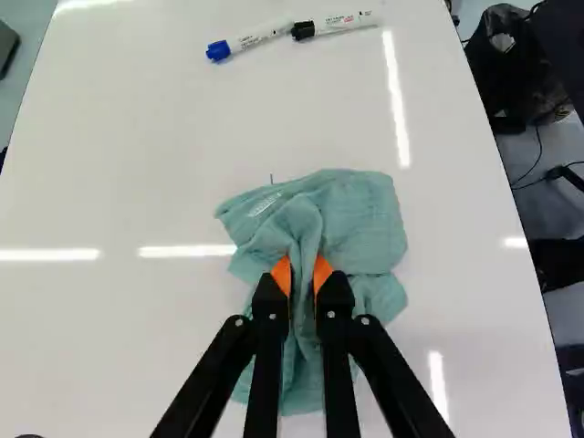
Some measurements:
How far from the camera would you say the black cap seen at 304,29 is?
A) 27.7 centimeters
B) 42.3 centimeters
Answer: A) 27.7 centimeters
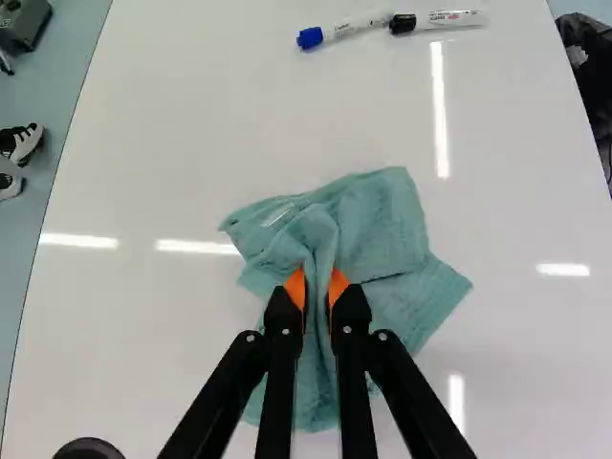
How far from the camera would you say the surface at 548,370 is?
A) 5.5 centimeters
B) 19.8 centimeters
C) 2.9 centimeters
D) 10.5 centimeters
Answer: B) 19.8 centimeters
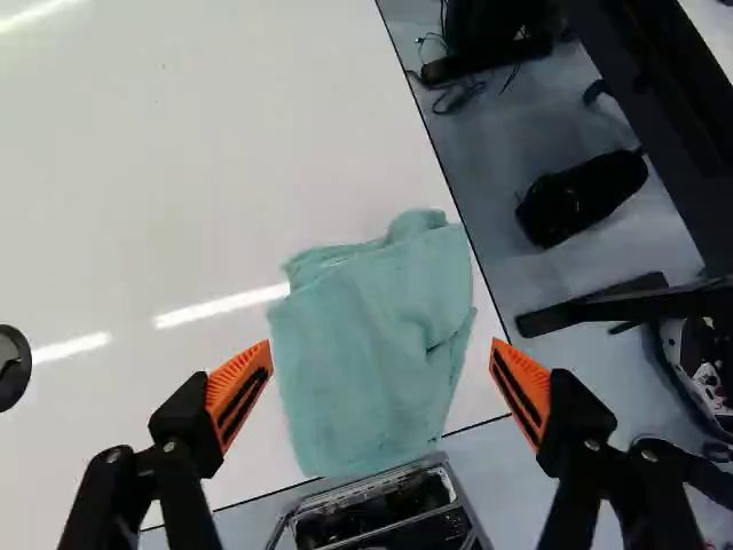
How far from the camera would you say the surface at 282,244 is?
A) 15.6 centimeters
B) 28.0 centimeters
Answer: B) 28.0 centimeters
